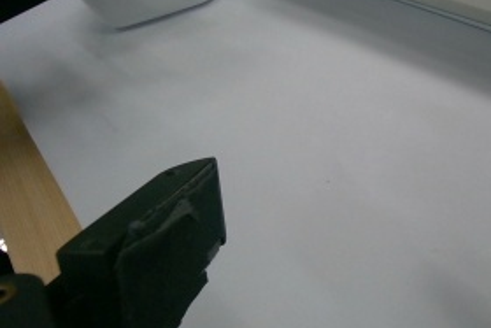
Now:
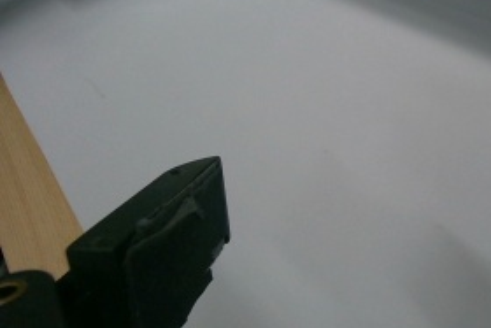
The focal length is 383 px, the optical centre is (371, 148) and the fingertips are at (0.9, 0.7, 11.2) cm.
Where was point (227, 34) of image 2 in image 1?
[233, 70]
